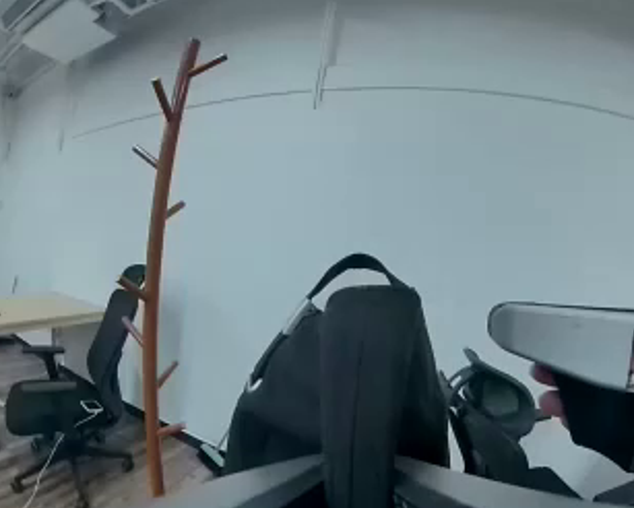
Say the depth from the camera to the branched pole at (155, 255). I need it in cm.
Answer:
63.8cm
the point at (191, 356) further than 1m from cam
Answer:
yep
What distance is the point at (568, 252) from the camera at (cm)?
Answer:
112.3cm
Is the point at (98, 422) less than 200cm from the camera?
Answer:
yep
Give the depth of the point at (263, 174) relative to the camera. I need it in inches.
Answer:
66.2in
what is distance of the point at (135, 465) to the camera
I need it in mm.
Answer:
1421mm
